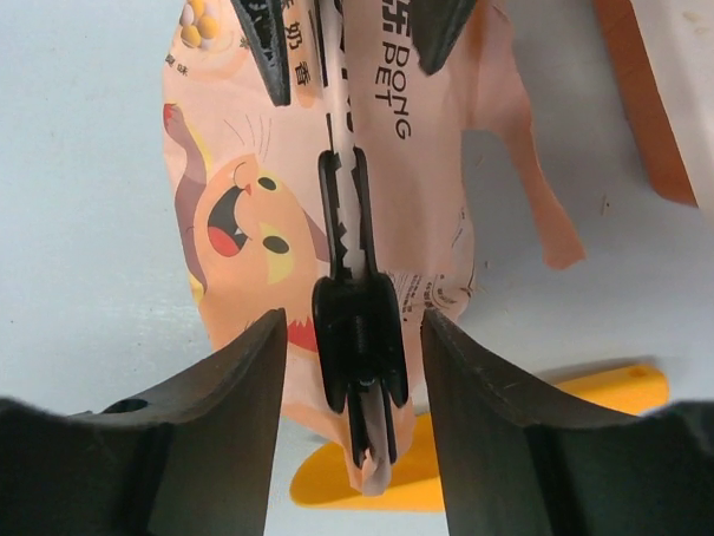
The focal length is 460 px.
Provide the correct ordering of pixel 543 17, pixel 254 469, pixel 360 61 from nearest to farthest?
pixel 254 469 → pixel 360 61 → pixel 543 17

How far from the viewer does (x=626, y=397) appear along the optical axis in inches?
10.57

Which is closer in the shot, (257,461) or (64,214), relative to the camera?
(257,461)

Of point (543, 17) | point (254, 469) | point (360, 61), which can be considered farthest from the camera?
point (543, 17)

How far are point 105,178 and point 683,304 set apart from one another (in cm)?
37.0

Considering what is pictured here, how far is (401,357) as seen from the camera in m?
0.136

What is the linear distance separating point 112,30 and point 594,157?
0.991 feet

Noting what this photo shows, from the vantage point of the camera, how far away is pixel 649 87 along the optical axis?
0.795 feet

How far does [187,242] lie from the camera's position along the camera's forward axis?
20.2cm

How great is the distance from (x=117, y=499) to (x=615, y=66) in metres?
0.320

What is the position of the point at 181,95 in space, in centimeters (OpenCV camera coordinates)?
(-6.5, -6.4, 17.1)

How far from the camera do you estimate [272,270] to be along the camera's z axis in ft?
0.598

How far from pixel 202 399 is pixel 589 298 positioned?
270 mm

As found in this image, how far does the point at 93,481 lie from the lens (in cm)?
4.7

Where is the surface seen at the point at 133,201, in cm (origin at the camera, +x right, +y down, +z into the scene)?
(-14.0, -4.2, 28.7)

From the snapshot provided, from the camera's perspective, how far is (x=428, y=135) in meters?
0.178

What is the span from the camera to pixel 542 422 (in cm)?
6.3

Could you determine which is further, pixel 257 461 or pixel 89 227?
pixel 89 227

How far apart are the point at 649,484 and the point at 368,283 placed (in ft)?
0.323

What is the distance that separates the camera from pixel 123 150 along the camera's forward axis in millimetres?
284

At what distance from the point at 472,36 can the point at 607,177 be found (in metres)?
0.135

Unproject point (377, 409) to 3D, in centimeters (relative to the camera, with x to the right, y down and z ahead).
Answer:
(0.6, 4.3, 13.9)

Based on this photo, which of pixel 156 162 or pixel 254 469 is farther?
pixel 156 162
